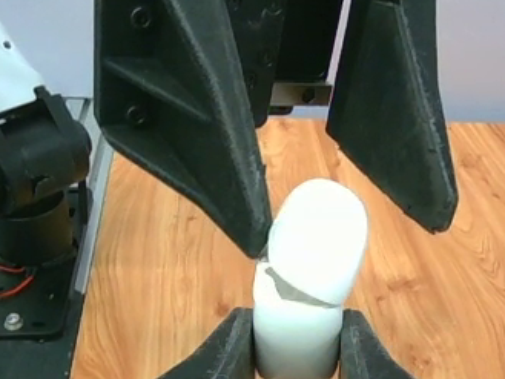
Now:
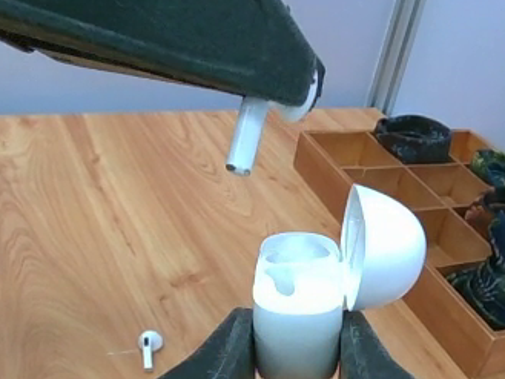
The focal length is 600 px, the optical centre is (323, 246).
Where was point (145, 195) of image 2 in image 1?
[375, 201]
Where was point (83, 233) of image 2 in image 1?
hidden
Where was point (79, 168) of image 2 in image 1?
[322, 170]
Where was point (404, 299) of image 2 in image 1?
out of view
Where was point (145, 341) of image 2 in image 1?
hidden
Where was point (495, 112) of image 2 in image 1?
out of view
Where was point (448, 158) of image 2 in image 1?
out of view
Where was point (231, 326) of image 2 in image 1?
on the gripper
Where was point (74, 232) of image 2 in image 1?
hidden
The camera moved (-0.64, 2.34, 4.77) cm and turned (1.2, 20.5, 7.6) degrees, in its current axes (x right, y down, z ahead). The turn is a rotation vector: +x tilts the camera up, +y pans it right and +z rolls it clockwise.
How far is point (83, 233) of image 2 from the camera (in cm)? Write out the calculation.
Same point in image 1: hidden, so can't triangulate
Estimated depth ≈ 52.4 cm
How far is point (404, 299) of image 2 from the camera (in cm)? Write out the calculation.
Same point in image 1: out of view, so can't triangulate
Estimated depth ≈ 54.9 cm
